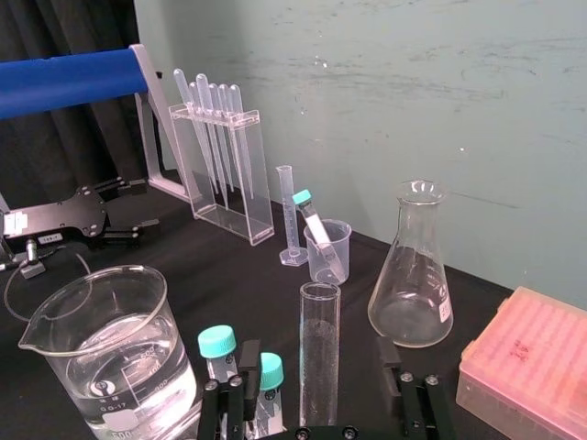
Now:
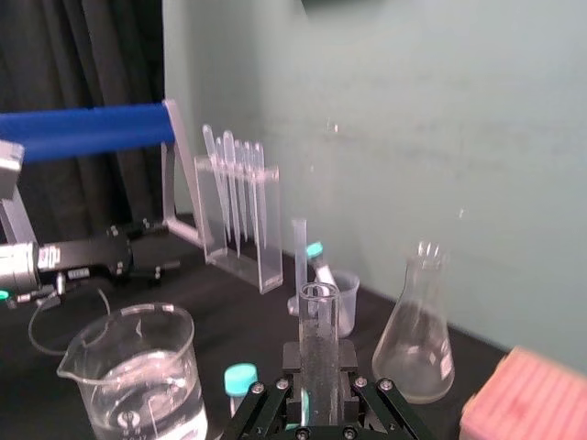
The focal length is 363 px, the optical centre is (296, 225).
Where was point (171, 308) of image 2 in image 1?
[141, 269]
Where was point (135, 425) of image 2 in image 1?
[111, 393]
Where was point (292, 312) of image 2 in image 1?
[284, 263]
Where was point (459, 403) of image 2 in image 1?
[459, 347]
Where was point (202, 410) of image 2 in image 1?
[188, 368]
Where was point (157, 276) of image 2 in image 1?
[134, 236]
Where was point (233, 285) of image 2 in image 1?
[223, 240]
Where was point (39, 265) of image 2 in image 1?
[6, 233]
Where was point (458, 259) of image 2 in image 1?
[458, 200]
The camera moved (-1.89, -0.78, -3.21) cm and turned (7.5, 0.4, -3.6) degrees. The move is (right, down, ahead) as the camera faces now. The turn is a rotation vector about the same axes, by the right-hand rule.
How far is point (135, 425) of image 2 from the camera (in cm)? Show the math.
In image 1: (111, 393)
Lens distortion: small
Without the rotation = (111, 393) rotated by (-7.5, -0.4, 3.6) degrees = (82, 442)
Parallax in x = 82 - 135 = -53 px
Pixels from centre = 82 - 296 = -214 px
Depth = (focal length × move right - pixels from centre × move ahead) / parallax = (363 × (-1.89) - (-214) × (-3.21)) / (-53) = (-686.07 - 686.94) / (-53) = -1373.01 / (-53) = 25.9 cm
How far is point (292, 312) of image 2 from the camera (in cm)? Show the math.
In image 1: (284, 263)
Lens distortion: small
Without the rotation = (284, 263) rotated by (-7.5, -0.4, 3.6) degrees = (277, 311)
Parallax in x = 277 - 292 = -15 px
Pixels from centre = 277 - 296 = -19 px
Depth = (focal length × move right - pixels from centre × move ahead) / parallax = (363 × (-1.89) - (-19) × (-3.21)) / (-15) = (-686.07 - 60.99) / (-15) = -747.06 / (-15) = 49.8 cm
